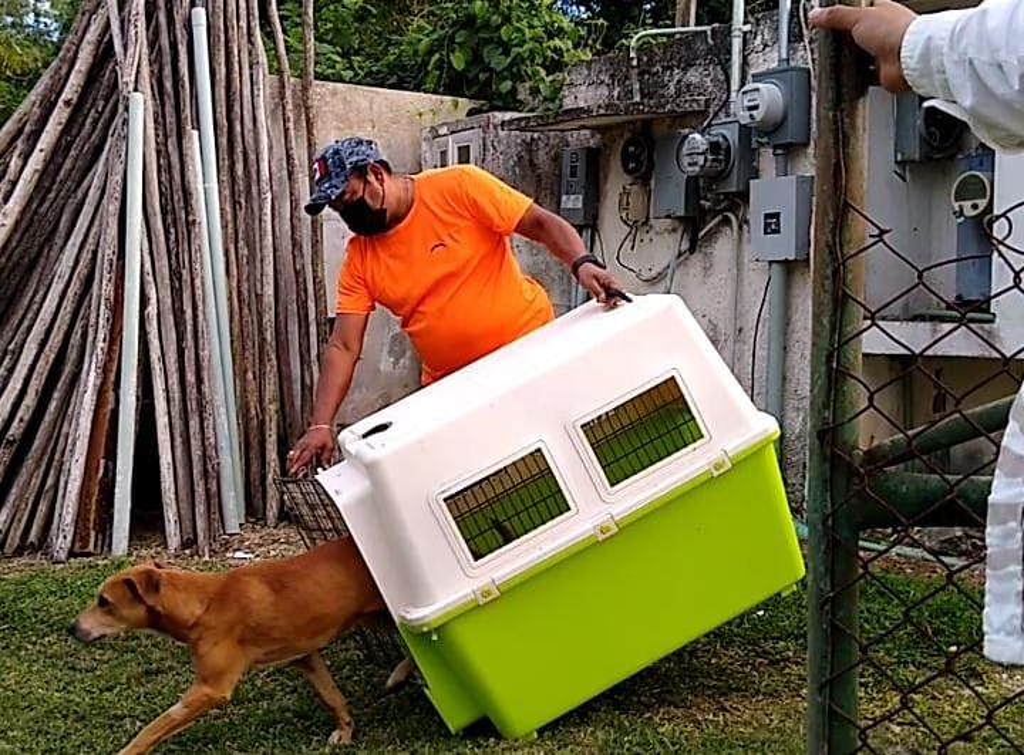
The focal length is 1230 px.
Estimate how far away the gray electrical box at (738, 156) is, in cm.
568.6
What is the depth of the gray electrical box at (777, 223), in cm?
533.6
